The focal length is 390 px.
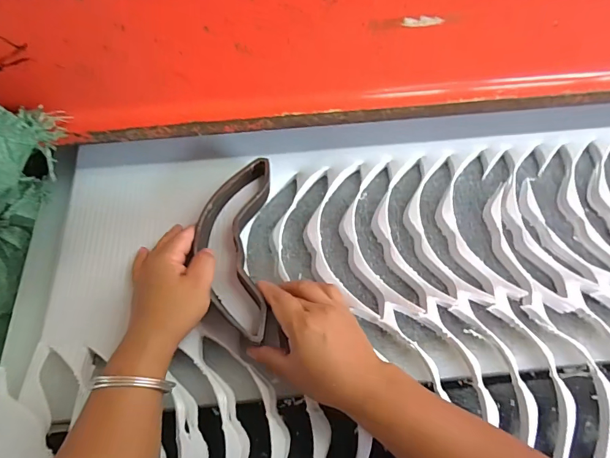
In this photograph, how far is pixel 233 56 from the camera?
40.3 cm

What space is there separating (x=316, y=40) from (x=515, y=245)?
0.327 meters

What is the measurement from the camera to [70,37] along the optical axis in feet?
1.220

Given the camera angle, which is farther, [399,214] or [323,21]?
[399,214]

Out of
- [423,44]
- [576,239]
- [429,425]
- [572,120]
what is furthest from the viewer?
[572,120]

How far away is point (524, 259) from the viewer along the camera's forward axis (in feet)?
1.514

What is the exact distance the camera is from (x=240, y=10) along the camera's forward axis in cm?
36.1

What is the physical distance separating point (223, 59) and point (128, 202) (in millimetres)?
214

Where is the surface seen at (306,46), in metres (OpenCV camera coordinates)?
(0.002, -0.185, 0.396)

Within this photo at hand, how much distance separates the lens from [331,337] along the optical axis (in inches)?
13.21

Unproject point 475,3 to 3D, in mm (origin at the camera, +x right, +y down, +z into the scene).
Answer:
(163, -215, 374)

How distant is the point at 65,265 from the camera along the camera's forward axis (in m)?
0.438

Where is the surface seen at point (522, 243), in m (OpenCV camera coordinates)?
(0.258, 0.017, 0.465)

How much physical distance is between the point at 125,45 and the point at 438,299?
411 millimetres

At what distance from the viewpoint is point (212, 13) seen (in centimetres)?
36.1

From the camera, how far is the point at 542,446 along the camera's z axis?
1.347 feet

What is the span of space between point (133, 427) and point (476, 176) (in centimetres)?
46.9

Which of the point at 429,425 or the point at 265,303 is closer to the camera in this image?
the point at 429,425

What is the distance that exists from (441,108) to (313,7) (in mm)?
196

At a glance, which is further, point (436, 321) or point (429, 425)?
point (436, 321)

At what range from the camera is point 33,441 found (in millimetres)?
373

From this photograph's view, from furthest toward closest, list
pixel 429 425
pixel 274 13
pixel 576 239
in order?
1. pixel 576 239
2. pixel 274 13
3. pixel 429 425

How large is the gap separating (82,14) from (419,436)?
46.0cm
